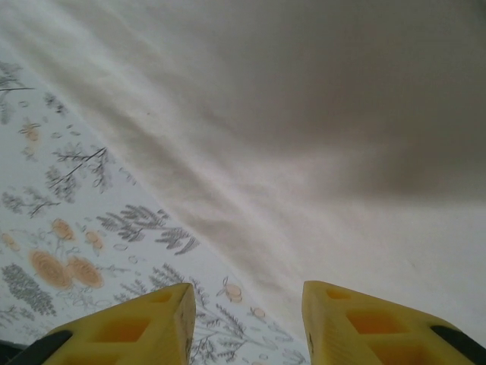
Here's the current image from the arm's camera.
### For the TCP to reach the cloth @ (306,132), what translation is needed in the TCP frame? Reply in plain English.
I can touch the cloth @ (306,132) with my fingertips by moving 0.022m to the right, 0.041m up and 0.041m forward.

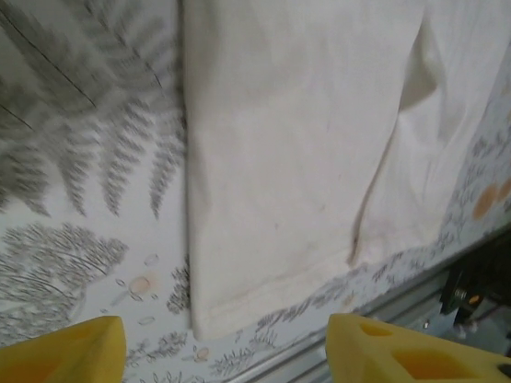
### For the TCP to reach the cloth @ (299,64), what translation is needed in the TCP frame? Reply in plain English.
I can touch the cloth @ (299,64) with my fingertips by moving 0.034m to the right, 0.056m up and 0.102m forward.

